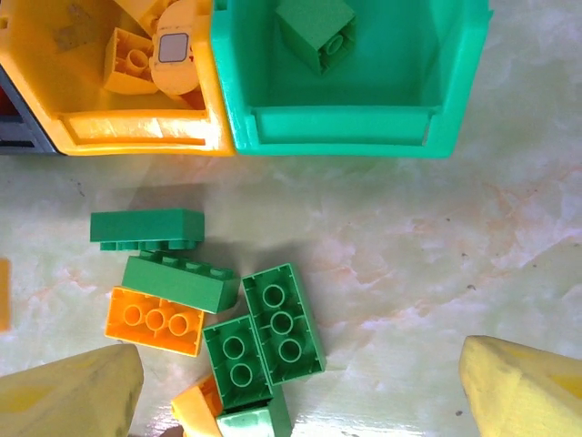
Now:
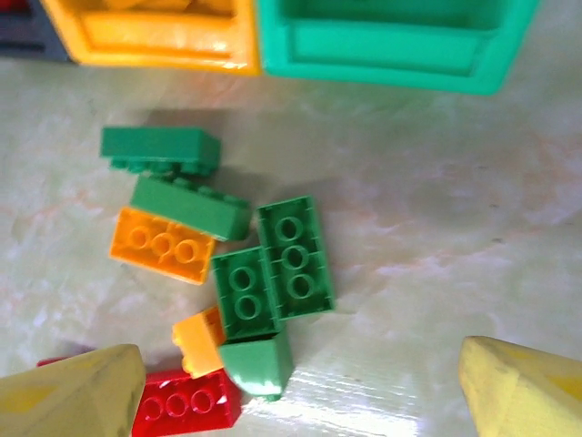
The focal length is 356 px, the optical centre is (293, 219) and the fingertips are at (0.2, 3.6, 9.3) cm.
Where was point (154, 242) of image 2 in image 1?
[147, 317]
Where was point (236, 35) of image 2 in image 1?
[209, 123]
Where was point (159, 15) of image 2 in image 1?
[136, 112]
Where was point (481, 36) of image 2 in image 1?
[428, 112]
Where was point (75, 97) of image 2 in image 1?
[64, 181]
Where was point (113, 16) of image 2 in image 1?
[94, 116]
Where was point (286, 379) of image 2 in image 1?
out of view
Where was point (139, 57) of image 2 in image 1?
[121, 147]
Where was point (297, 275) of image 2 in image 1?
[286, 339]
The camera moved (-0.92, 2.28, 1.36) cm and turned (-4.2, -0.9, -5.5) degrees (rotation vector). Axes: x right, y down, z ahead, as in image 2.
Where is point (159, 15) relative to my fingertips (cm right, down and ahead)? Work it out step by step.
In image 1: (136, 112)
Lens distortion: small
Without the rotation = (136, 112) rotated by (4.2, 0.9, 5.5) degrees = (151, 69)
Parallax in y = 69 - 15 = 54 px
Pixels from centre = 69 - 219 = -150 px
Depth = (focal length * move down - pixels from centre * move ahead) / parallax = (356 * 2.28 - (-150) * 1.36) / 54 = (811.68 - (-204)) / 54 = 1015.68 / 54 = 18.8 cm
Right of the camera ~ -7.2 cm
Down from the camera ~ -10.9 cm
From the fingertips = (right, down, depth) - fingertips = (-7.2, -10.9, 18.8) - (0.2, 3.6, 9.3) = (-7.4, -14.5, 9.5) cm
Would closing now pinch that exact spot? no
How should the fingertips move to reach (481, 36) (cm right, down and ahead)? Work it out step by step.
In image 1: (428, 112)
Lens distortion: small
Without the rotation = (428, 112) rotated by (4.2, 0.9, 5.5) degrees = (449, 96)
Parallax in y = 96 - 36 = 60 px
Pixels from centre = 96 - 219 = -123 px
Depth = (focal length * move down - pixels from centre * move ahead) / parallax = (356 * 2.28 - (-123) * 1.36) / 60 = (811.68 - (-167.28)) / 60 = 978.96 / 60 = 16.3 cm
Right of the camera ~ 8.7 cm
Down from the camera ~ -8.5 cm
From the fingertips = (right, down, depth) - fingertips = (8.7, -8.5, 16.3) - (0.2, 3.6, 9.3) = (8.5, -12.1, 7.0) cm
Would closing now pinch that exact spot? no
